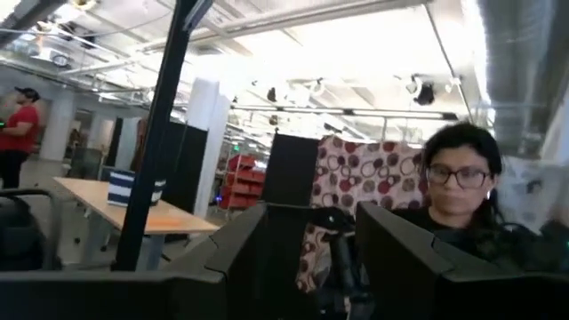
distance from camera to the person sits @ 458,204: 68.0 cm.
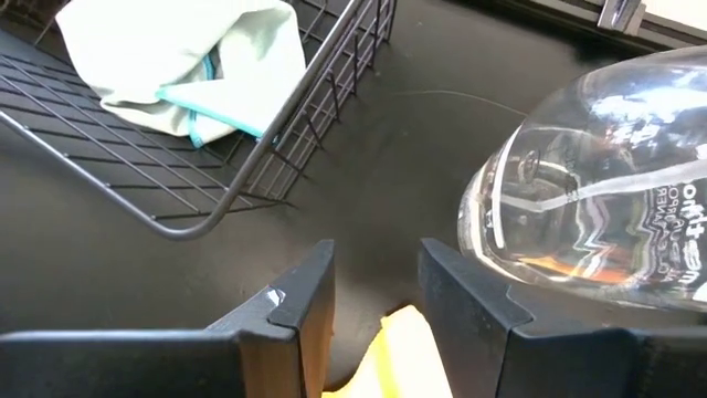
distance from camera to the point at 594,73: 11.3 cm.
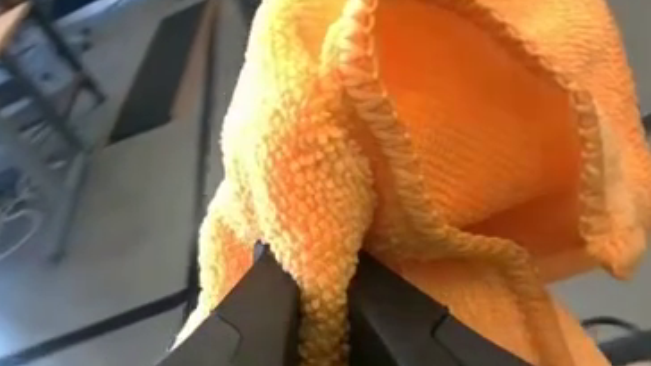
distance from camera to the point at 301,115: 9.0 cm.
